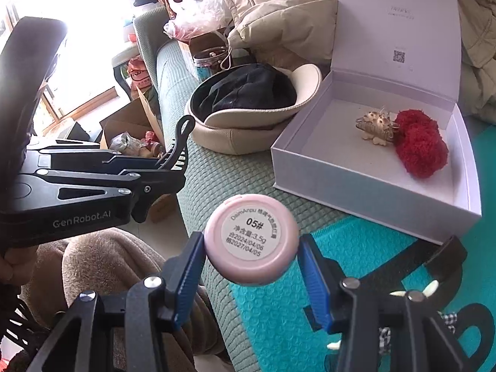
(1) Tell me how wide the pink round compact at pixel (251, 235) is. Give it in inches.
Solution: 1.9 inches.
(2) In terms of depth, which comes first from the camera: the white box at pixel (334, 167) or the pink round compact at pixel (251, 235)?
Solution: The pink round compact.
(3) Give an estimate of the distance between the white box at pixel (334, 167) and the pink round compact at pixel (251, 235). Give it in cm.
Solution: 11.8 centimeters.
